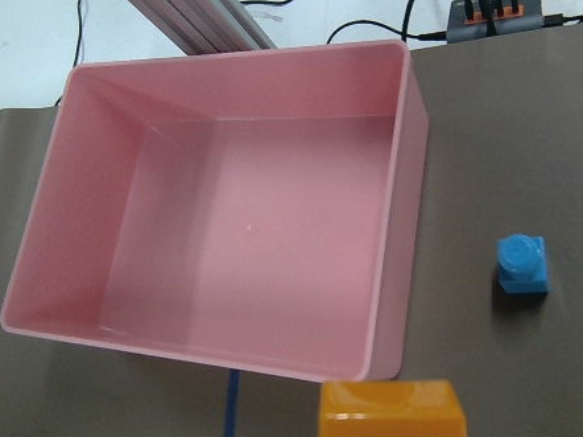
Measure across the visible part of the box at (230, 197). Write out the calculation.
Physical span ≈ 32.9 cm
Edges: (41, 176), (417, 218)
Span in the image = √((417 - 41)² + (218 - 176)²) = 378 px
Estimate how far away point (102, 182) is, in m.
0.59
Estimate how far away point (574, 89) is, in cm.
48.4
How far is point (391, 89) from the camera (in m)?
0.49
